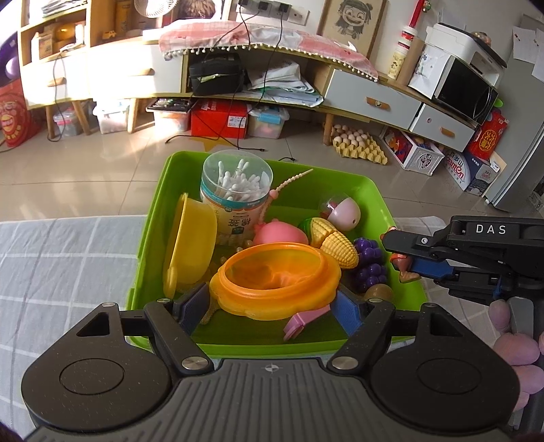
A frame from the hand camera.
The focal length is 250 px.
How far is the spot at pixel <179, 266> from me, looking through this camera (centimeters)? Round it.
18cm
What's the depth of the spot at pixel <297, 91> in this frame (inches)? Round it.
34in
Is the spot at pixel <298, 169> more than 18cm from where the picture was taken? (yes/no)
yes
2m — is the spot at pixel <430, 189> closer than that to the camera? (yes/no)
yes
